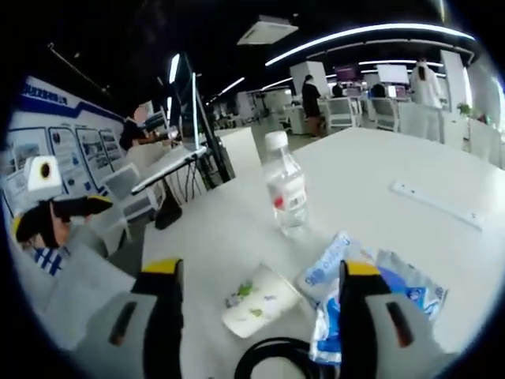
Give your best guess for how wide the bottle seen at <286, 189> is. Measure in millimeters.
Somewhere near 59 mm.
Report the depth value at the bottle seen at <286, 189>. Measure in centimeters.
I'd say 23.5 cm.
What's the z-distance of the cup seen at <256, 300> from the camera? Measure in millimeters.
Around 139 mm.
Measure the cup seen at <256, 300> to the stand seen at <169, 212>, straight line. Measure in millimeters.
417 mm or so.
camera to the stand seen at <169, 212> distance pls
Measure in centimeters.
The camera is 45.2 cm from the stand seen at <169, 212>.
